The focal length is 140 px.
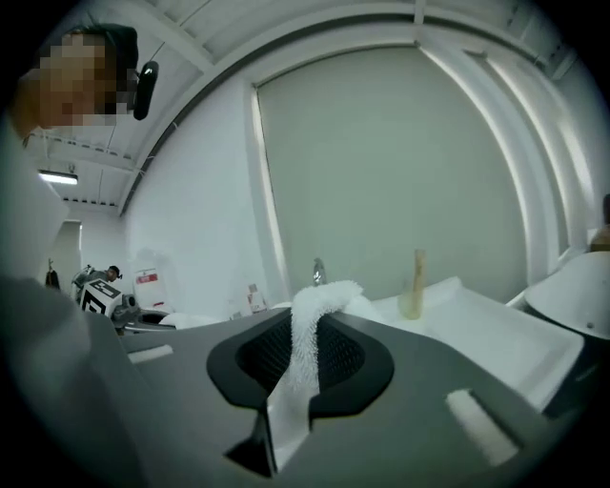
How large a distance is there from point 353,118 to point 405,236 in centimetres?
74.0

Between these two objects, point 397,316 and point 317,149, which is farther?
point 317,149

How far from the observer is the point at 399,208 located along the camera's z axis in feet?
2.06

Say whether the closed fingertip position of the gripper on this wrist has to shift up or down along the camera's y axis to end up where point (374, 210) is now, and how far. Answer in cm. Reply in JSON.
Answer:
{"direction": "up", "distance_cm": 19.9}

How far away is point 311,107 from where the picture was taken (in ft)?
2.48

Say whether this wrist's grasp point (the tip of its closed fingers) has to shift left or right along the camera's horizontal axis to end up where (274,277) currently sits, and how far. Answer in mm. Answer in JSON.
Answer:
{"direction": "left", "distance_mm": 159}

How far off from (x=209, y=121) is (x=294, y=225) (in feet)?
3.74

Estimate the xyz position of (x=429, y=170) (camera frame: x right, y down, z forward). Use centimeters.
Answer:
(64.5, -36.6, 57.3)

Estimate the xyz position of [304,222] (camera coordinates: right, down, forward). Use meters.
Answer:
(-0.013, -0.091, 0.762)

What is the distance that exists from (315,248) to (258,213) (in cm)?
34.3

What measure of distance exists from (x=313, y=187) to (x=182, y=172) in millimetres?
1076

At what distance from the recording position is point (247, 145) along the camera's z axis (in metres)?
0.71

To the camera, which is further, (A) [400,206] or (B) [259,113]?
(B) [259,113]

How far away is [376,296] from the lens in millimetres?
648

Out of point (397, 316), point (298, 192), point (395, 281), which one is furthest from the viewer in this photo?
point (298, 192)

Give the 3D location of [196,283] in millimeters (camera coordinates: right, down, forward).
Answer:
(-713, 286, 772)

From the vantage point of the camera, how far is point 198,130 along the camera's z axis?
2.817 ft

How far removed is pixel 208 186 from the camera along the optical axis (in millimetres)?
765

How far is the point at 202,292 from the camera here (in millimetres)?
754

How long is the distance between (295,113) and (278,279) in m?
1.07

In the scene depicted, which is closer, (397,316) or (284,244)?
(397,316)

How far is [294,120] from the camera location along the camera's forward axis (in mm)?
786

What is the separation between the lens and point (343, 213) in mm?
705

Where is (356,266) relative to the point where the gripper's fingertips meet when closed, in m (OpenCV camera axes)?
(0.255, 0.080, 0.575)

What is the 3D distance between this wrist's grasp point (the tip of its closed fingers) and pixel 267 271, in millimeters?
590

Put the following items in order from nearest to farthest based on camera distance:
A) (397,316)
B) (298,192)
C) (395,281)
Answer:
(397,316)
(395,281)
(298,192)

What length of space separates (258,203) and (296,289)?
0.51 m
